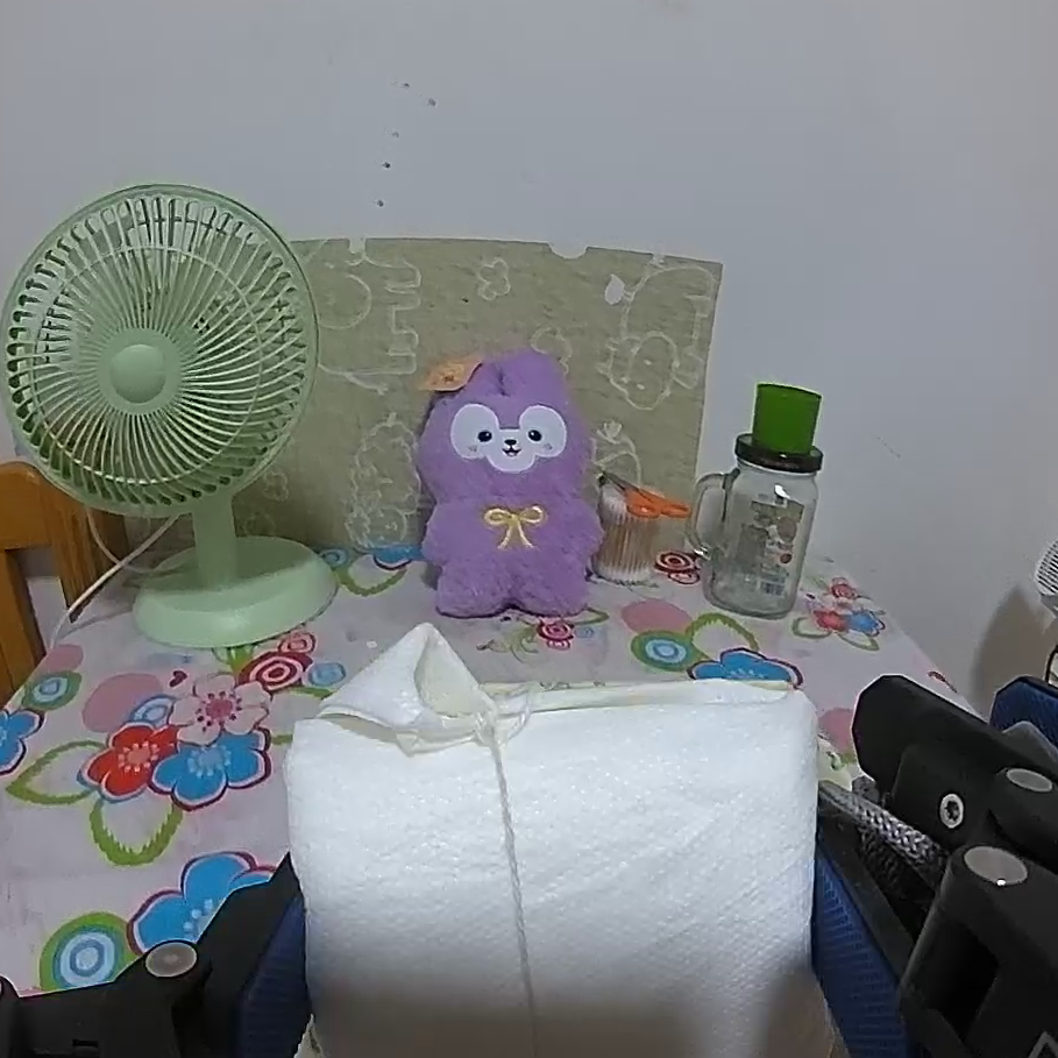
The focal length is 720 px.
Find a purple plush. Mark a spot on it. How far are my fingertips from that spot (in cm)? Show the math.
Where the fingertips would meet: at (569, 817), depth ≈ 13.1 cm
Purple plush: at (502, 455), depth ≈ 53.8 cm
Forward = object depth - fingertip depth = 53.8 - 13.1 = 40.7 cm
Right of the fingertips ≈ -5.3 cm
Down from the fingertips ≈ -16.9 cm
Total distance = √(forward² + right² + down²) = √(40.7² + (-5.3)² + (-16.9)²) = 44.4 cm
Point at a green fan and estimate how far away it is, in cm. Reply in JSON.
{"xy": [158, 329], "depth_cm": 33.8}
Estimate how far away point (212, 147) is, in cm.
45.8
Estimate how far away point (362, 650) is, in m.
0.499
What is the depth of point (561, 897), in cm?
9.3
